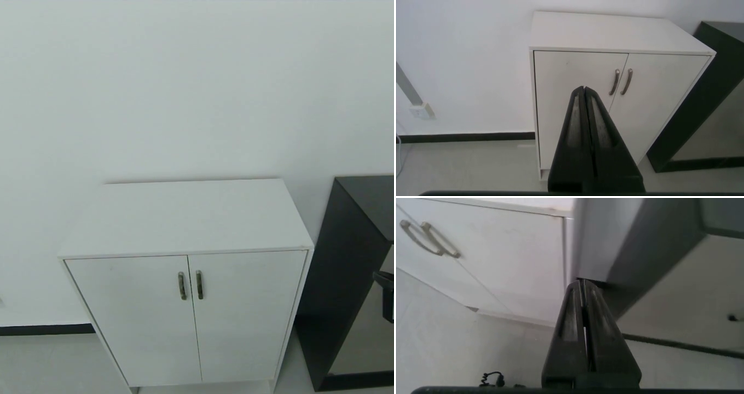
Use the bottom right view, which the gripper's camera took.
closer to camera (point <441, 249> vs point <505, 345>): point <441, 249>
point <418, 363> / point <717, 379> distance (inches): 69.1
depth reading for point <467, 349> (inches): 41.8
point <441, 249> / point <470, 319> distance (inches): 31.4
point <508, 342> depth (inches): 42.4
point <418, 363> observed depth (inches): 40.8
